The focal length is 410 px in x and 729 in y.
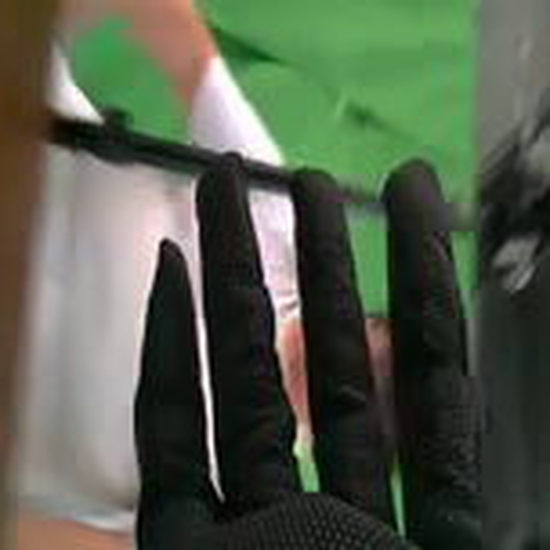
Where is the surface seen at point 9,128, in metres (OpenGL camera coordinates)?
(-0.226, 0.070, -0.374)

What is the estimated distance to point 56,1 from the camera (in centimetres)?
44.3

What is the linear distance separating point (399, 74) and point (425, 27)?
17.3 centimetres

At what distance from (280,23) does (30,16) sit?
3.938ft

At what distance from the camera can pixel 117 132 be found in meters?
0.458

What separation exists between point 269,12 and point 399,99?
1.701ft

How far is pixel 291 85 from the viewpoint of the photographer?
148.7 cm

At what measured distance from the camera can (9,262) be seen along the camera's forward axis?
0.381 m

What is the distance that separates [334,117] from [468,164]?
0.550 meters

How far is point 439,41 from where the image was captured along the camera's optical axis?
160.5 centimetres

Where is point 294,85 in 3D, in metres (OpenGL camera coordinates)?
(0.075, 0.381, -1.488)

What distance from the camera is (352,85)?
1522mm

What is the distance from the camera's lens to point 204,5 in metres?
1.489

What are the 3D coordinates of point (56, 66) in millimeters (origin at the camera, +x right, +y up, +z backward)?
(-226, 121, -453)

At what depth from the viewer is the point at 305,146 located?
1.460 meters

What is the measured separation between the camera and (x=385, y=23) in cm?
157.8
